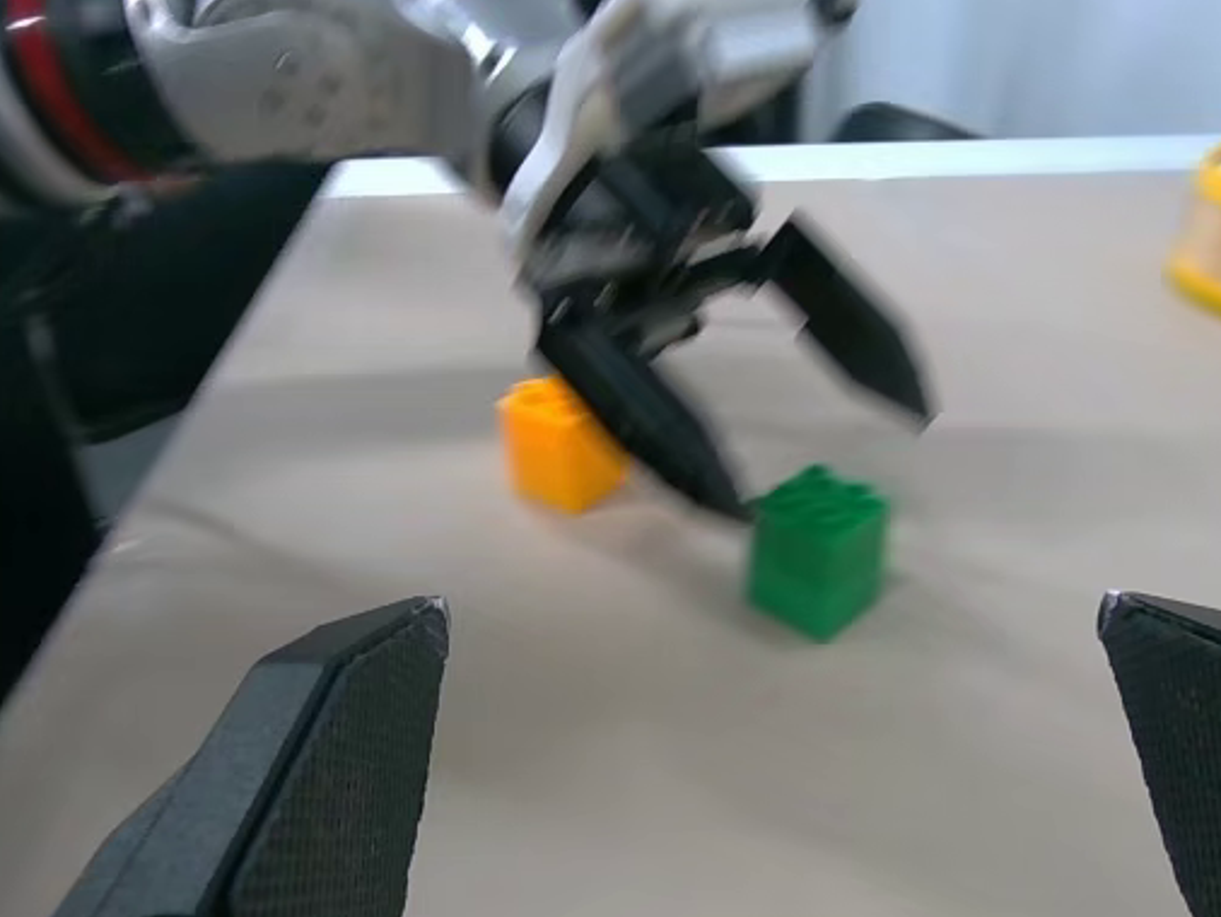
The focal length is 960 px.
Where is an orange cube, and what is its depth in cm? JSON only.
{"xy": [565, 462], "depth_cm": 30.1}
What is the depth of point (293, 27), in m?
0.255
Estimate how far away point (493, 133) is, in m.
0.271
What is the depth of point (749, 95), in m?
0.217
